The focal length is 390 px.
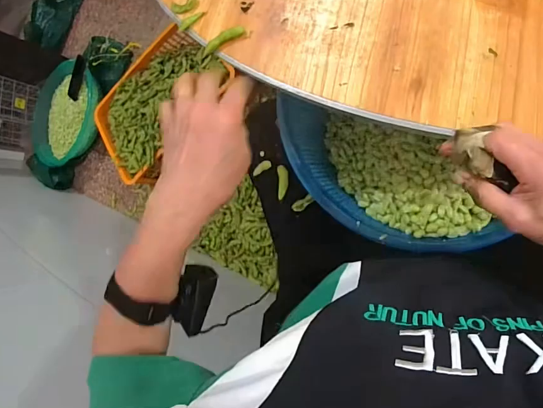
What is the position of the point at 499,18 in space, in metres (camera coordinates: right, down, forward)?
(0.206, -0.183, 0.294)

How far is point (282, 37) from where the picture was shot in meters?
0.374

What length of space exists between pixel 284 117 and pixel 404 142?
0.165 meters

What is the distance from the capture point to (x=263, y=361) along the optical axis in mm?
246

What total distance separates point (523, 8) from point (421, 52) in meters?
0.119

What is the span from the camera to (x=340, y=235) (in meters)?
0.494

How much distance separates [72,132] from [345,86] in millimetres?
1308

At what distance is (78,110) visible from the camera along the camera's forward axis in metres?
1.301

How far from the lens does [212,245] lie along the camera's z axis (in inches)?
46.81

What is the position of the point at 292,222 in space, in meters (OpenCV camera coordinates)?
(0.030, 0.026, 0.544)

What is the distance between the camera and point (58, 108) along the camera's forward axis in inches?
52.76

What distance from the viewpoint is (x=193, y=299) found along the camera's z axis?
1.173ft

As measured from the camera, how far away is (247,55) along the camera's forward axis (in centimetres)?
38.5

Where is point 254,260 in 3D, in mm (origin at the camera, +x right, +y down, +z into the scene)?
(-51, 158, 1097)

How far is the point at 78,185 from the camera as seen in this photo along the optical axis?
141.7 centimetres
